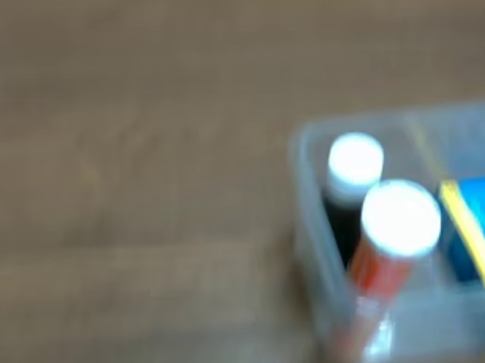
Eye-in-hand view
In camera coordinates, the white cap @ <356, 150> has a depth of 272 mm.
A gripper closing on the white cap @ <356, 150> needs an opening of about 28 mm.
